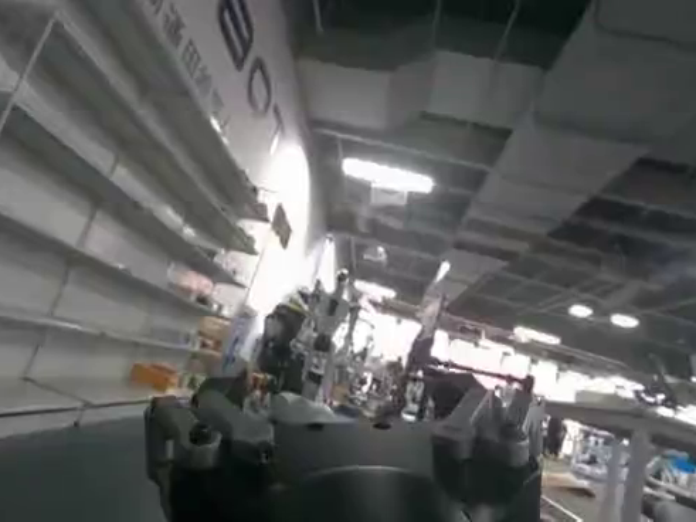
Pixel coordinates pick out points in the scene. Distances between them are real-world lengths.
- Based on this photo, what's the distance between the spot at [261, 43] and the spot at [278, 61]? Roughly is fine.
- 0.5m or so.
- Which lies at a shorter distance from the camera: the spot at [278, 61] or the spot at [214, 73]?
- Pretty sure it's the spot at [214, 73].
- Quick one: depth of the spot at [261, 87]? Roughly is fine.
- It's roughly 4.0m from the lens.
